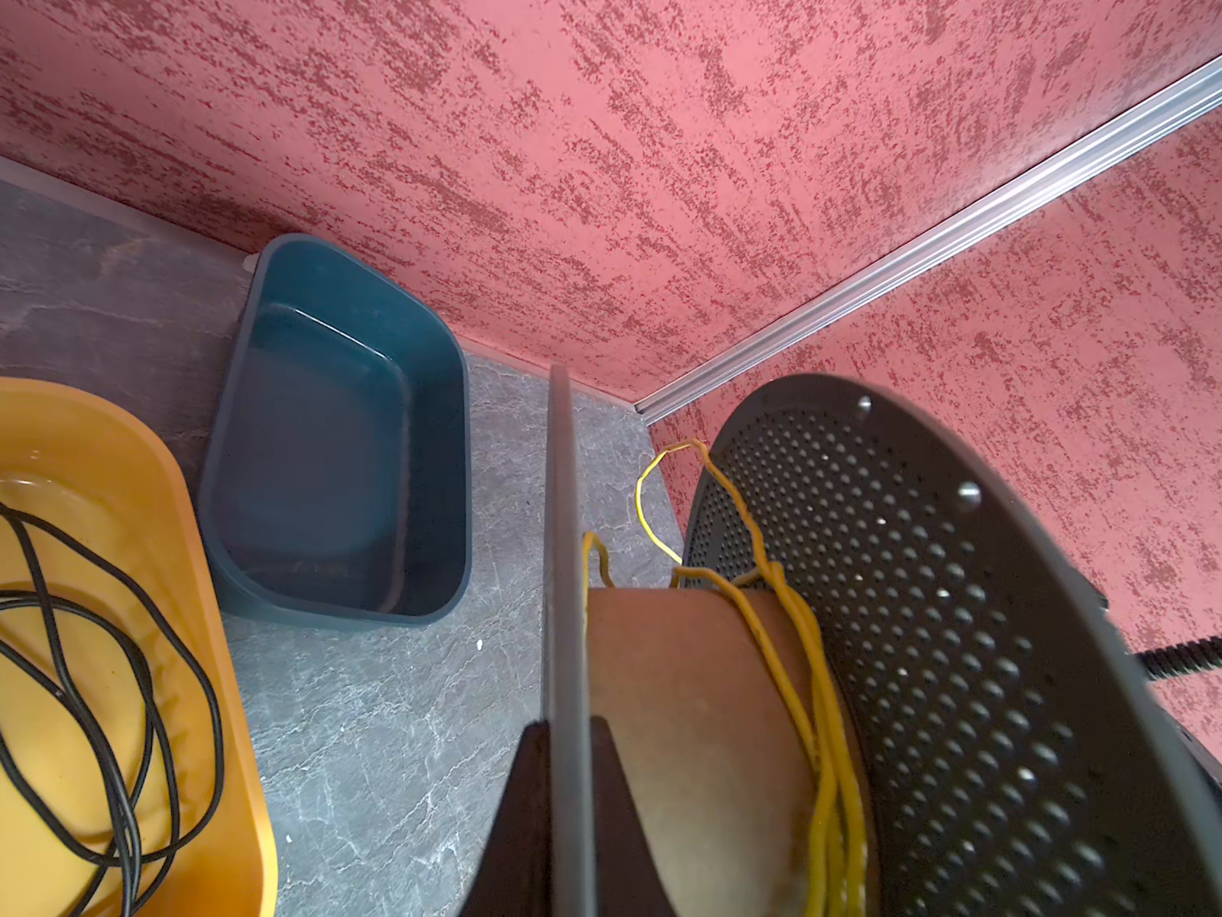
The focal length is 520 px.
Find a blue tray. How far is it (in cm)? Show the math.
Position in the image: (337, 475)
Endpoints: (334, 246), (334, 626)
Size in the image = 626 - 246 = 380 px
Physical size ≈ 24.9 cm
Distance = focal length · physical size / size in the image = 520 · 24.9 / 380 = 34.1 cm
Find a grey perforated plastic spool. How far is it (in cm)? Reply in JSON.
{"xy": [1039, 804], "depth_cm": 6.6}
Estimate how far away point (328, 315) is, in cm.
40.4
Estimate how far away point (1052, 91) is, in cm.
49.7
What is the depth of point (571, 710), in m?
0.07
